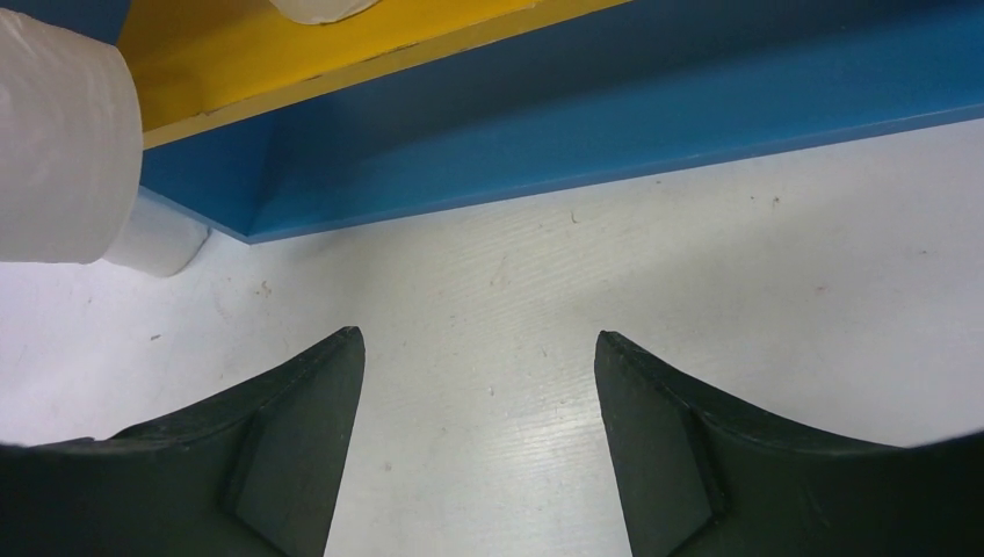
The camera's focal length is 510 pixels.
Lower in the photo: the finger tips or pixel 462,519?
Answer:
pixel 462,519
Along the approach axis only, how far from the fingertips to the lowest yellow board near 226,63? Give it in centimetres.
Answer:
18.0 centimetres
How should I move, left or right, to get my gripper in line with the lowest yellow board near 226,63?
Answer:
left
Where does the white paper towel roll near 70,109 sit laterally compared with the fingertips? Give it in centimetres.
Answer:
left by 16.8 centimetres
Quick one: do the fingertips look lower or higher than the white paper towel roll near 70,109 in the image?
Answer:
lower
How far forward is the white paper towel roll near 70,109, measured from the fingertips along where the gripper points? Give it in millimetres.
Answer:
101 millimetres
